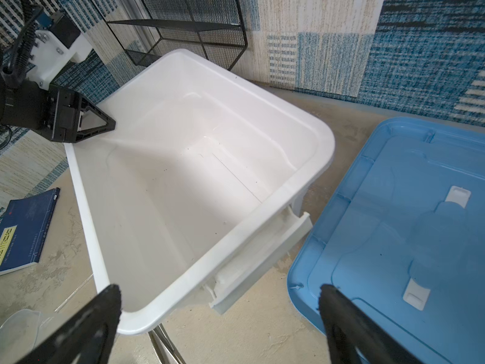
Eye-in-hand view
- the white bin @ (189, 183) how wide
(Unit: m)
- approximately 0.236 metres
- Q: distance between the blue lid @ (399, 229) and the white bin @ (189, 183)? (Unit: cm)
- approximately 32.5 centimetres
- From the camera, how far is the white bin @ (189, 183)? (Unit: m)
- approximately 0.399 metres
